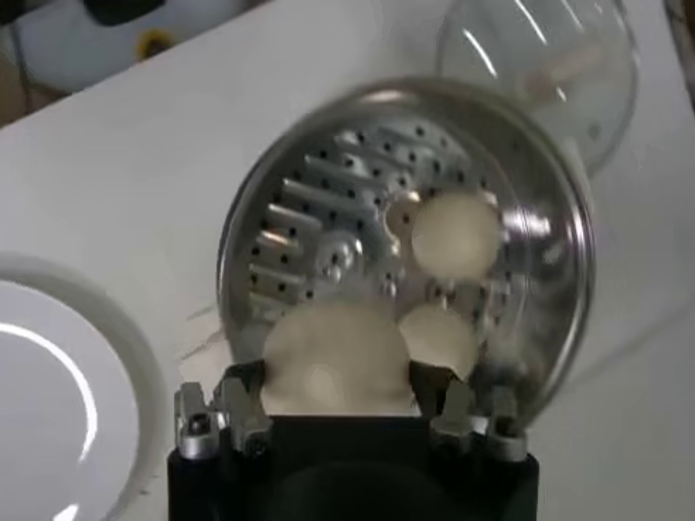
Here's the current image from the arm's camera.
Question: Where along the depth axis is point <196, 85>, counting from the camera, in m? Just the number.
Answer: 0.479

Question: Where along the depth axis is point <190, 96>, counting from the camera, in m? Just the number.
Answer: 0.478

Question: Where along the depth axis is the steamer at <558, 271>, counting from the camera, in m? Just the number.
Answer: 0.402

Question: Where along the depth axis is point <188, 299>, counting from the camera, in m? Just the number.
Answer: 0.499

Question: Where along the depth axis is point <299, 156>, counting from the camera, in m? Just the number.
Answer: 0.376

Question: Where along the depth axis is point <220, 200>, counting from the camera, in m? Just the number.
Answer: 0.498

